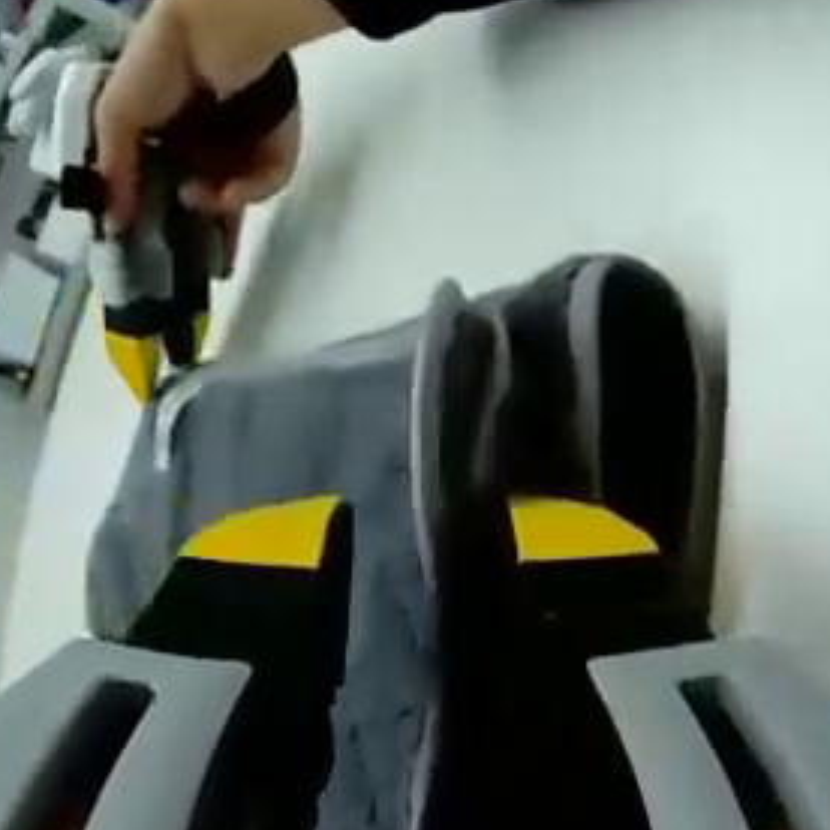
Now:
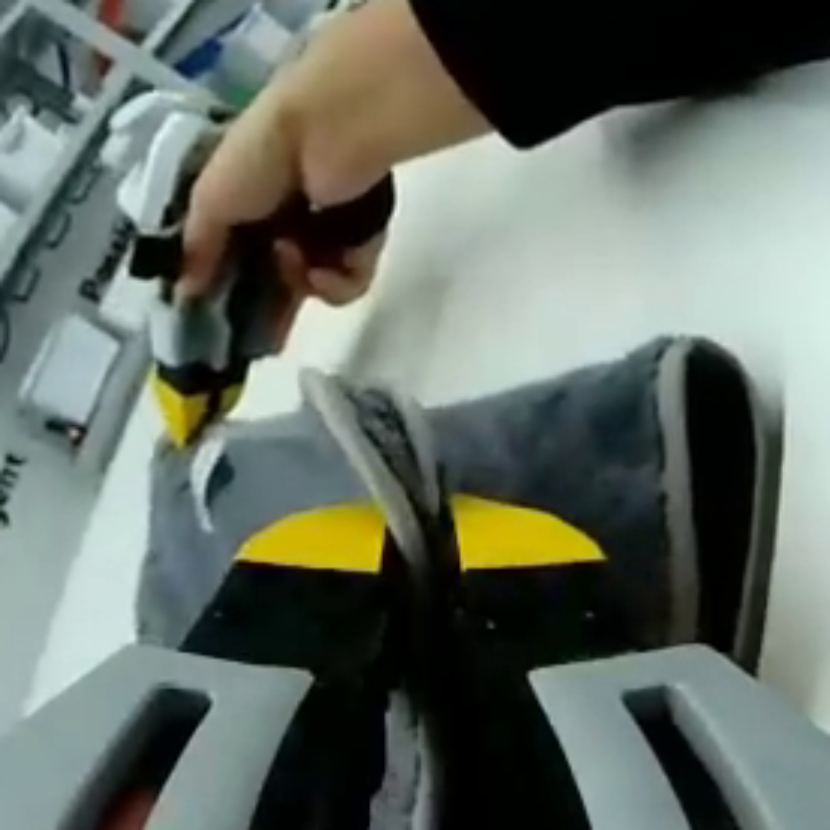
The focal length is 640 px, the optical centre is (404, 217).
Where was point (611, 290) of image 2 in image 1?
[519, 196]
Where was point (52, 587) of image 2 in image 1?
[18, 536]
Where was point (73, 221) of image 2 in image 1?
[5, 160]
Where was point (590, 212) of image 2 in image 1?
[497, 113]
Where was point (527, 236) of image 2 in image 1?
[433, 141]
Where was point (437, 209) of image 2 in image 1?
[345, 117]
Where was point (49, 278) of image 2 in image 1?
out of view
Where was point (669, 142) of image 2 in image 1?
[580, 36]
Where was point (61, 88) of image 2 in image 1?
out of view
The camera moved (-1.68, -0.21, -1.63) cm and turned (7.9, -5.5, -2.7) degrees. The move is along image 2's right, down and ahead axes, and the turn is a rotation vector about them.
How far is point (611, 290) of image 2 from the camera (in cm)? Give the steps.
Same point in image 1: (519, 196)
Lens distortion: too large to triangulate
Estimated depth ~ 22.1 cm
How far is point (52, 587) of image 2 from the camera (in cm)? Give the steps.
Same point in image 1: (18, 536)
Lens distortion: too large to triangulate
Estimated depth ~ 196.2 cm
